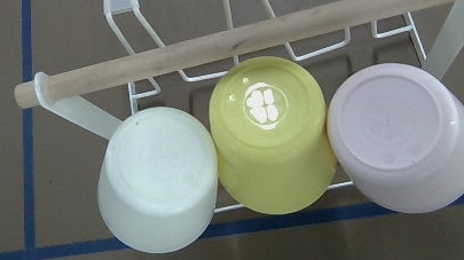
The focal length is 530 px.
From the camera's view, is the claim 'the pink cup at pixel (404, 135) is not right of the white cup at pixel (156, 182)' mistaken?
yes
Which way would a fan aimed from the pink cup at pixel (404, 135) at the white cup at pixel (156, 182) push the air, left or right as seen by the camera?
left
